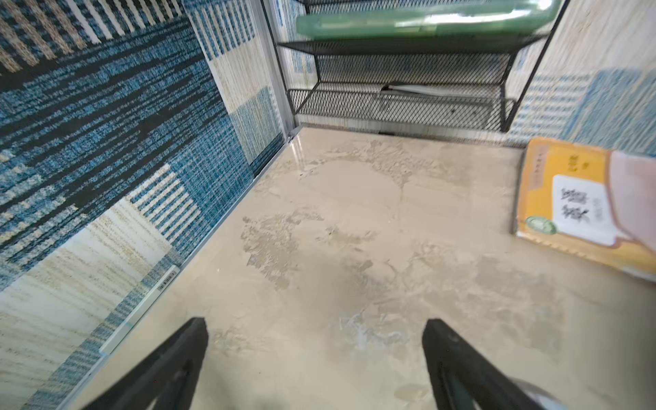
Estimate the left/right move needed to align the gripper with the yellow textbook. Right 327 millimeters.
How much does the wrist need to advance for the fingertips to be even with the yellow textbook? 185 millimeters.
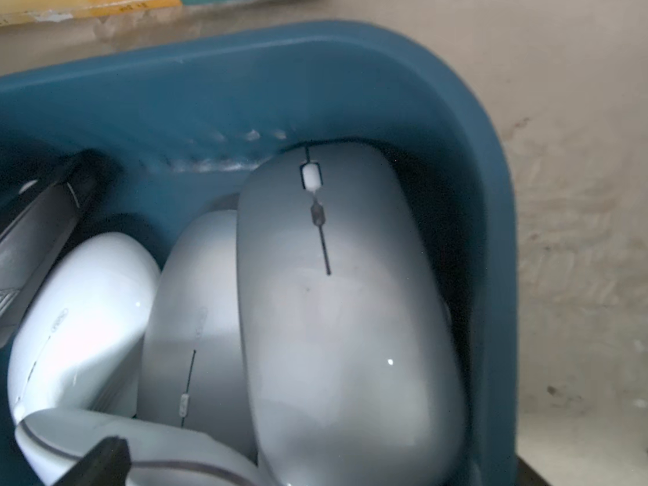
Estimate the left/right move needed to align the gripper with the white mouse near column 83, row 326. Left 89 millimeters.
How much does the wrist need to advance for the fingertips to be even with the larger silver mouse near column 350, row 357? 15 millimeters.
